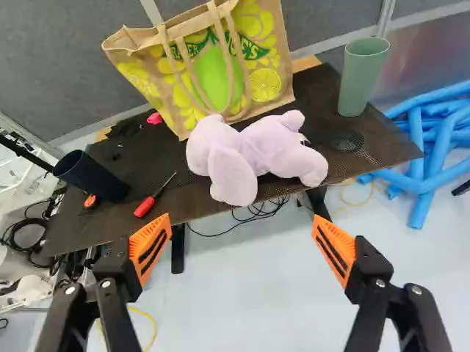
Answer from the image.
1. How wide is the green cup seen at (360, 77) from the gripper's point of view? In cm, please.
8.2
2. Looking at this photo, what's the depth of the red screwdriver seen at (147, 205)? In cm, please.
49.6
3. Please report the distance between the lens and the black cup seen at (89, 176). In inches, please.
17.9
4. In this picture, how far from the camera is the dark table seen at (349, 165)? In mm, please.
423
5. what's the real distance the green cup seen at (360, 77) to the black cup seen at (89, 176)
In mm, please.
713
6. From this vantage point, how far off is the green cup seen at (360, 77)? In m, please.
0.403
